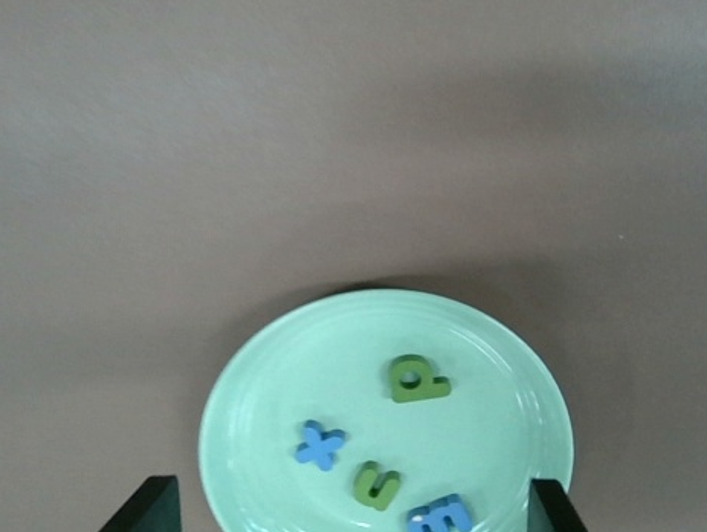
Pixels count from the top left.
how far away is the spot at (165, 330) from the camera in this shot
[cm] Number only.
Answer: 32.9
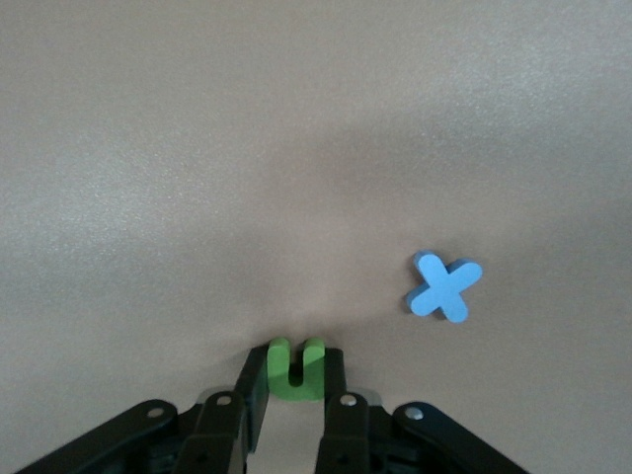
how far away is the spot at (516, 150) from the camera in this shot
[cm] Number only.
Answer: 14.3
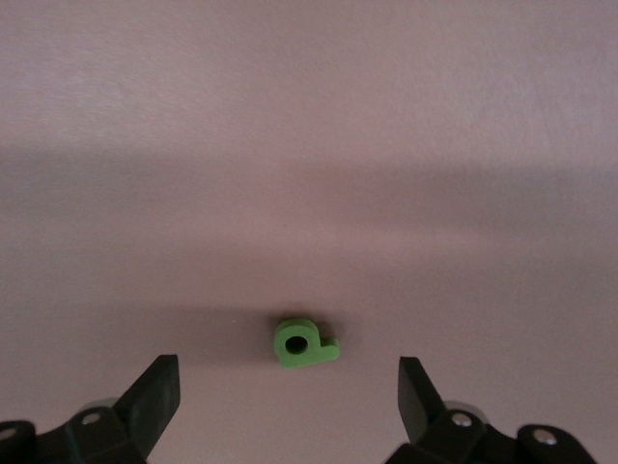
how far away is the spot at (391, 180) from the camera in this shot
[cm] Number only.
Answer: 17.8
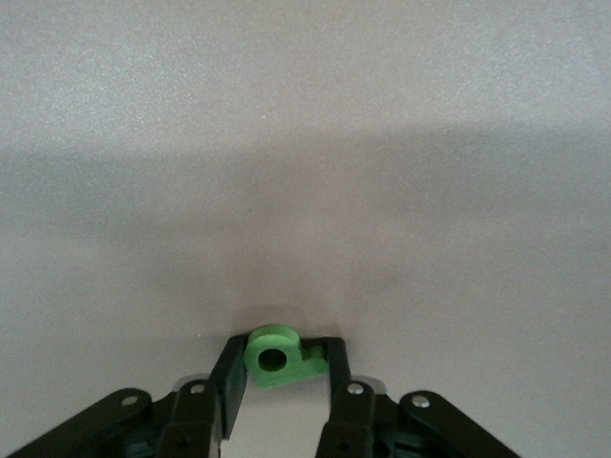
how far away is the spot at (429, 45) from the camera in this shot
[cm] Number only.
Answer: 12.4
